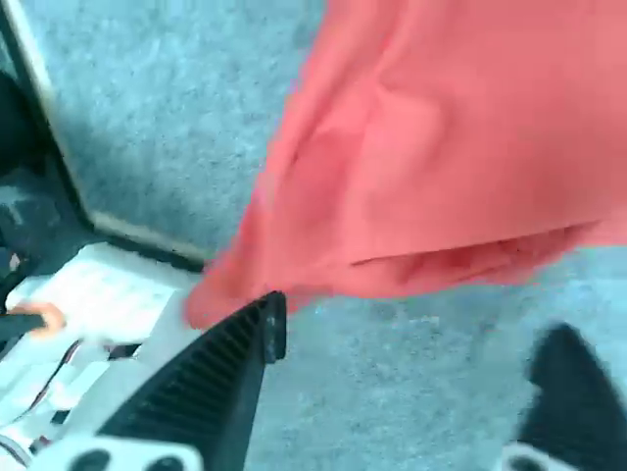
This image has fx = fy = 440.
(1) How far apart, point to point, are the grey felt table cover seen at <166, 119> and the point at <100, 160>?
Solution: 36 mm
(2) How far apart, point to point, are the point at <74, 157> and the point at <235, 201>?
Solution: 69 mm
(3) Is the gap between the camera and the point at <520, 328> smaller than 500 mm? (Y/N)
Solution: Y
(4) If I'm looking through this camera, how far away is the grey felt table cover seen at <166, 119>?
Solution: 181 mm
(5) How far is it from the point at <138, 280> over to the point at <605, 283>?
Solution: 219 mm
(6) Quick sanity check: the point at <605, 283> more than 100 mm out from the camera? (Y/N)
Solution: Y
